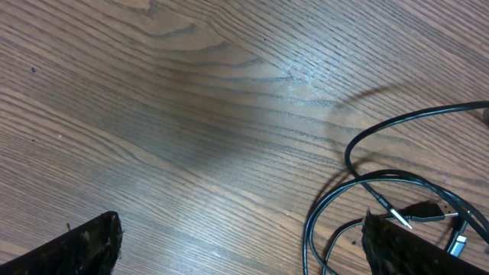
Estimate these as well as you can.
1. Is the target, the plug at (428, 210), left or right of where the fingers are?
Right.
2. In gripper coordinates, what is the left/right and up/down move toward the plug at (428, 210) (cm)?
Move the gripper 19.2 centimeters to the right and 11.0 centimeters down.
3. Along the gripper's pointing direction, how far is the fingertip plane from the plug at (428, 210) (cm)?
Looks like 12.8 centimeters.
